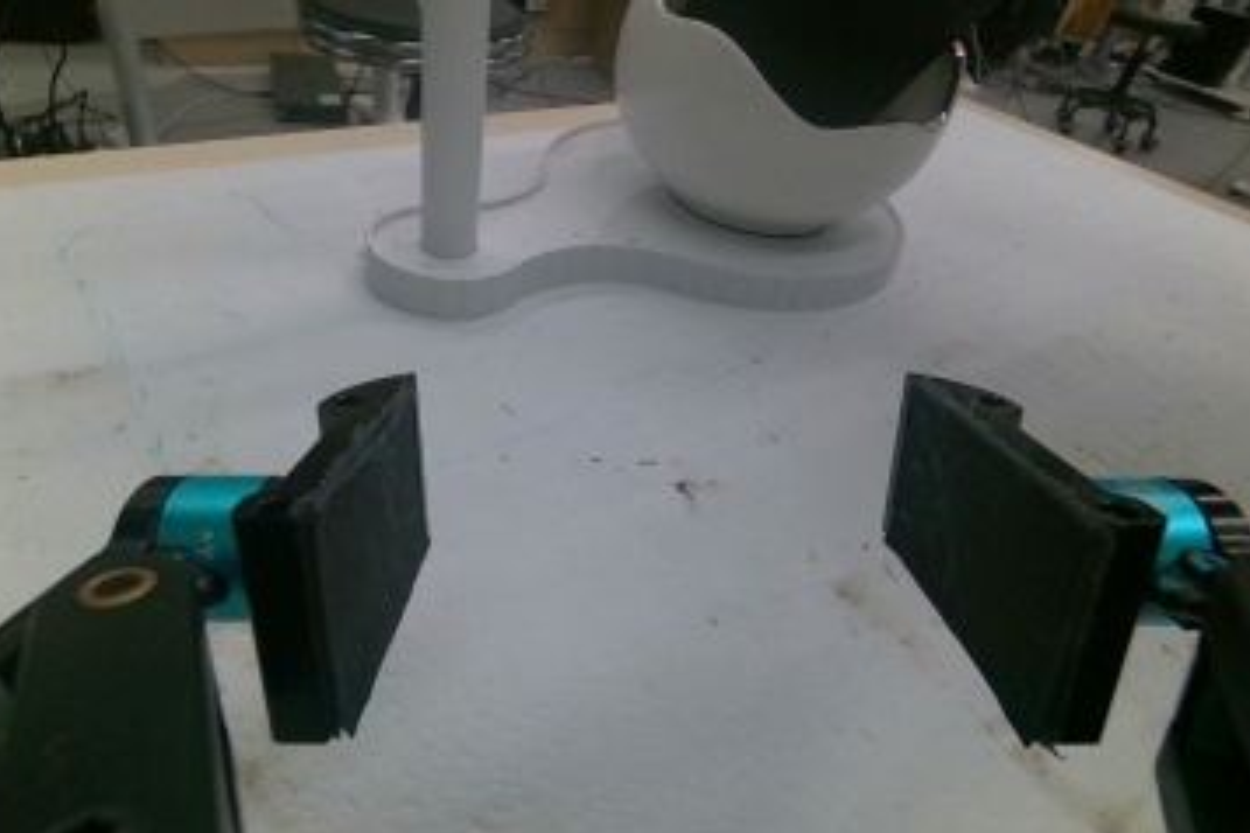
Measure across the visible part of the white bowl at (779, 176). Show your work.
True size ≈ 12.3 cm
Edge pixels: (617, 98), (927, 154)
Size in pixels = sqrt((927 - 617)^2 + (154 - 98)^2) = 315 px
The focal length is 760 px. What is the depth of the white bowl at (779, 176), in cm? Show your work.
Distance = focal length * true size / size in pixels = 760 * 12.3 / 315 = 29.7 cm
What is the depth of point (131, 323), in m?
0.24
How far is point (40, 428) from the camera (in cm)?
19.8
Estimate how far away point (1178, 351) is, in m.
0.33
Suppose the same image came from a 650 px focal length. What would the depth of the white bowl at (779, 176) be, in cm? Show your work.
Distance = focal length * true size / size in pixels = 650 * 12.3 / 315 = 25.4 cm
